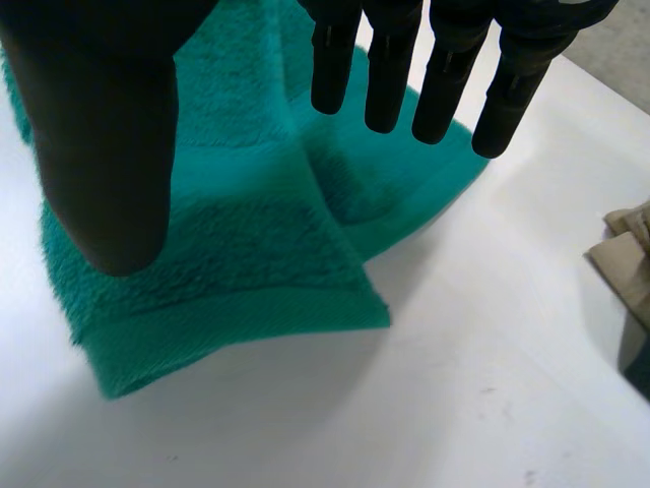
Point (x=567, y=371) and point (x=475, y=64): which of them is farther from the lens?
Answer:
Point (x=475, y=64).
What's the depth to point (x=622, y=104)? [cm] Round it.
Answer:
~53 cm.
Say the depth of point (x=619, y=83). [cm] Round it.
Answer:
~55 cm.
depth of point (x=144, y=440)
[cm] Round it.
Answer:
~13 cm.
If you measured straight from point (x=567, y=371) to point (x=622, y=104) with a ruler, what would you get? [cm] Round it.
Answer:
~50 cm.
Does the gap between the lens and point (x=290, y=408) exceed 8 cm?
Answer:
Yes.
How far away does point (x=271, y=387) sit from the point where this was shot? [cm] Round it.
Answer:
~15 cm.
